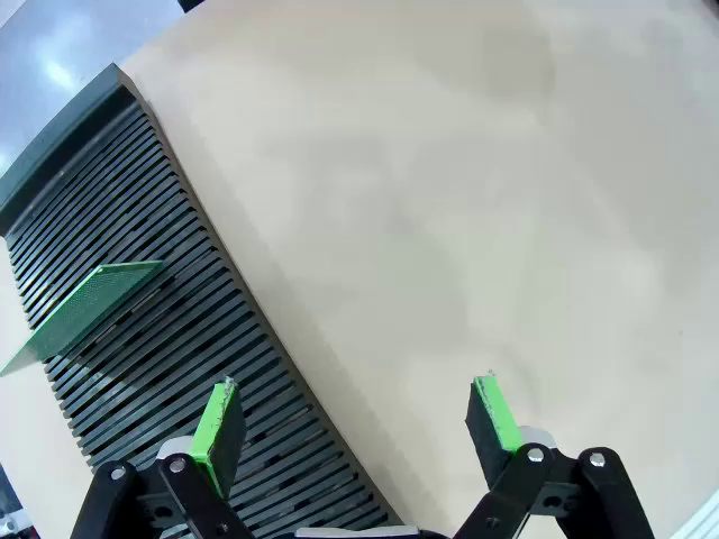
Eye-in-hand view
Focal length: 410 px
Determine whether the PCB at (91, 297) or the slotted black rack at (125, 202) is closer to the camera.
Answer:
The PCB.
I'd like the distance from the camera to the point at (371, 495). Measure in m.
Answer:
0.214 m.
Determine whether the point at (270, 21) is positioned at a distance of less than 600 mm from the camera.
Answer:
Yes.
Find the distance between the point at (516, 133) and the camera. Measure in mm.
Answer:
253 mm.
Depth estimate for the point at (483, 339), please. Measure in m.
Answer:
0.238 m.
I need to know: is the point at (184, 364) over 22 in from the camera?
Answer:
No.
